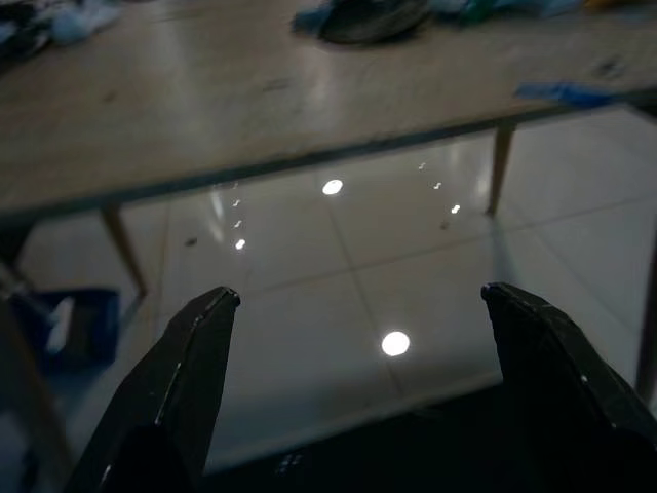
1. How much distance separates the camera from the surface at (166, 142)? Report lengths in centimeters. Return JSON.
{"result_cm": 32.8}
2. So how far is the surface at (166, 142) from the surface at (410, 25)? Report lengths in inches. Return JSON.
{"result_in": 11.8}
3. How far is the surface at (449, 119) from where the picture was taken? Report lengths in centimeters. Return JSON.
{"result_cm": 30.6}
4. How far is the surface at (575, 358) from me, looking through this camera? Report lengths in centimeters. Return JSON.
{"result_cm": 7.4}
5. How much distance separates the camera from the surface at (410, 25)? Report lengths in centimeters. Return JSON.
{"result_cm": 46.1}
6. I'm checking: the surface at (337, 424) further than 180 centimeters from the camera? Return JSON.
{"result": false}
